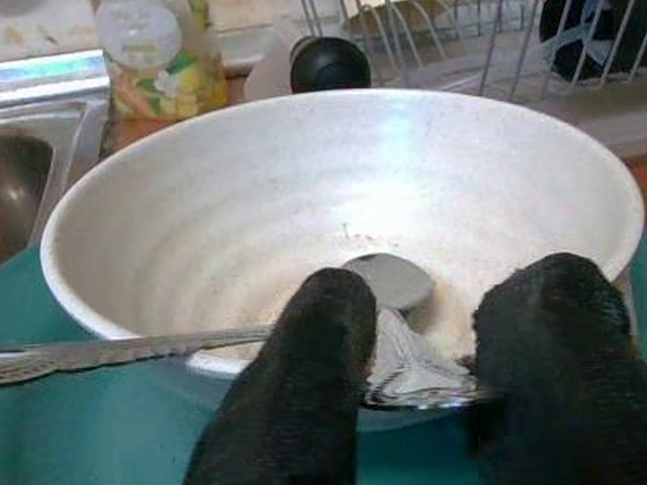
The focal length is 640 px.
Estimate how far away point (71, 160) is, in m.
0.390
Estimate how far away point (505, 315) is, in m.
0.089
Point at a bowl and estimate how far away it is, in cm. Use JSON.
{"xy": [196, 229], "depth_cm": 22.1}
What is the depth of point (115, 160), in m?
0.204
